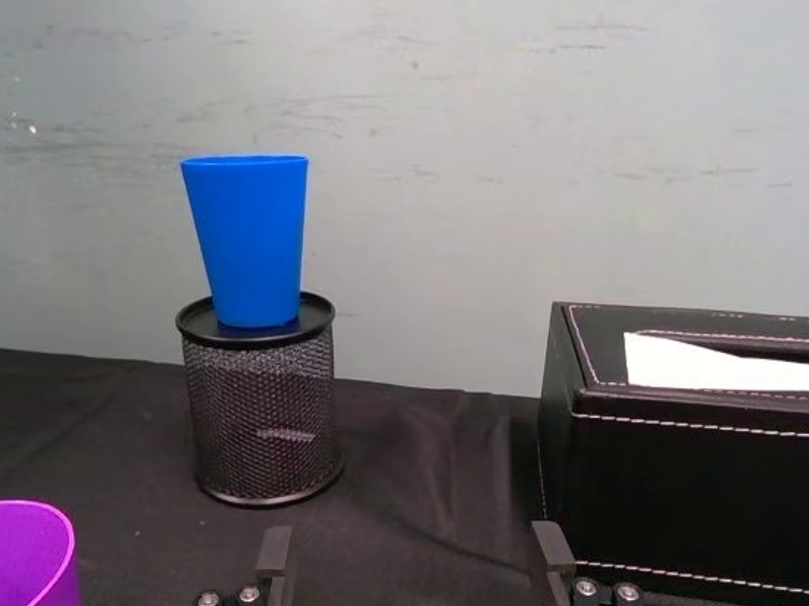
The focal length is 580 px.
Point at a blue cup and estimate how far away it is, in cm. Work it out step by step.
Position in the image: (244, 197)
Opposite edges: (200, 241), (302, 241)
Size in the image = 302 - 200 = 102 px
True size ≈ 4.9 cm
Depth = focal length × true size / size in the image = 580 × 4.9 / 102 = 27.9 cm
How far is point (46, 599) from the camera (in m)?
0.15
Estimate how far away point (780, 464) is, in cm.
22.0
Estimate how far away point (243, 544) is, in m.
0.28
